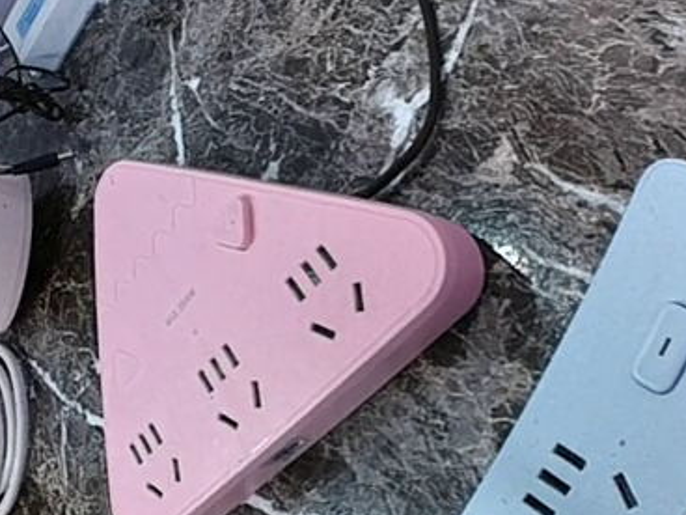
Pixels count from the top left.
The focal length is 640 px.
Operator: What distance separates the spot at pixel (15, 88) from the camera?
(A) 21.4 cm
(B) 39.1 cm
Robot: B
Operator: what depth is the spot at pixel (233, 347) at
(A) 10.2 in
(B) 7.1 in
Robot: B
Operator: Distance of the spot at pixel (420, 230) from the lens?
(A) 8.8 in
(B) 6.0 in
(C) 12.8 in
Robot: B
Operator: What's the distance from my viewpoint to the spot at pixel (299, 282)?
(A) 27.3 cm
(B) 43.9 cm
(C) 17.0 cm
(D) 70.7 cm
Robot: C
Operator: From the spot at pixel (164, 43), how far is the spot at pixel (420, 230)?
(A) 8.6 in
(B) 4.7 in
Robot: A
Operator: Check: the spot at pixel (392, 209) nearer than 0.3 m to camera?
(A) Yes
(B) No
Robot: A
